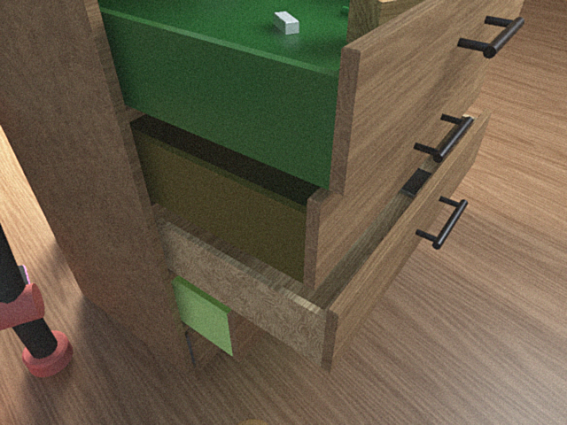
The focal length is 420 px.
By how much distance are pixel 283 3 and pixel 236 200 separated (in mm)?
398

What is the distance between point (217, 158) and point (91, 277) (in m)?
0.358

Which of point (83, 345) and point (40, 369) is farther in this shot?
point (83, 345)

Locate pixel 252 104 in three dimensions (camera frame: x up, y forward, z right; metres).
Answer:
(0.077, 0.305, -0.023)

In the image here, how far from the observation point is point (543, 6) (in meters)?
2.349

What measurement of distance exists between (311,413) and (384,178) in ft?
1.380

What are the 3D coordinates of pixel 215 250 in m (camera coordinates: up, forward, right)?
(-0.041, 0.466, -0.075)

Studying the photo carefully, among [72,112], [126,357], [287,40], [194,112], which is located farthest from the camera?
[126,357]

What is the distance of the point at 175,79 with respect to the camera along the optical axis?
1.116ft

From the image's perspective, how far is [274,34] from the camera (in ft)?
1.803

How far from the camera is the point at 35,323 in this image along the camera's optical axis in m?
0.646

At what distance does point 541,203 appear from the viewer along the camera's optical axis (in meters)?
1.046

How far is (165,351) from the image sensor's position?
2.311ft

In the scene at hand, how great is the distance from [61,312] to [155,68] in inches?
24.67

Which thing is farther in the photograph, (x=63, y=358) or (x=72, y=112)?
(x=63, y=358)

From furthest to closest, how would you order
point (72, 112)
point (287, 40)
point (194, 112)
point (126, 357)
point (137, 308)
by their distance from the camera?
point (126, 357), point (137, 308), point (287, 40), point (72, 112), point (194, 112)

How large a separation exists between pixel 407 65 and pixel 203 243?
285 millimetres

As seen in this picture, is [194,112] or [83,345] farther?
[83,345]

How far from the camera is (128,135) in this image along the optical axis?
16.09 inches

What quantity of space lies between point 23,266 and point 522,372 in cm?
96.3

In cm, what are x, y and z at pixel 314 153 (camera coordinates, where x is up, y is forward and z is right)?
(4.1, 29.4, 2.2)

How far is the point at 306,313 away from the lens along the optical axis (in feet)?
1.353

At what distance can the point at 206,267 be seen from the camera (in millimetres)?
489
